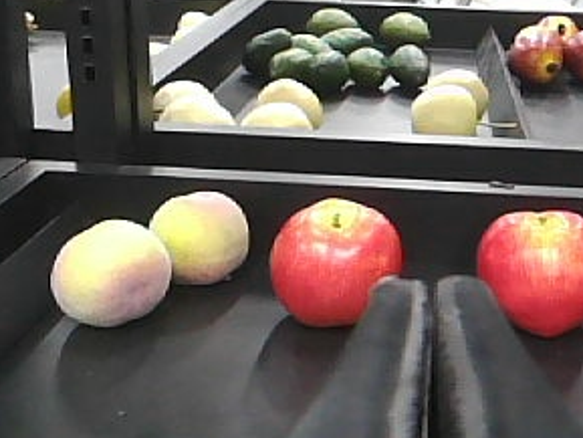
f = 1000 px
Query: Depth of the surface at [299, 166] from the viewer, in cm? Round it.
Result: Maybe 96 cm.
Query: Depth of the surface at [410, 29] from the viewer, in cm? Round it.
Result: Maybe 150 cm.
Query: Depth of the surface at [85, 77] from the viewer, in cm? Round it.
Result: Maybe 88 cm.
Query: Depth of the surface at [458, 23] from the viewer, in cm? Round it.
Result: Maybe 155 cm.
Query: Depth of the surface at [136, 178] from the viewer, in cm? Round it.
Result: Maybe 88 cm.
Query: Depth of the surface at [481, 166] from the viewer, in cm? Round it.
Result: Maybe 92 cm.
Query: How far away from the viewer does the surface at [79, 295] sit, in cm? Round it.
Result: About 73 cm.
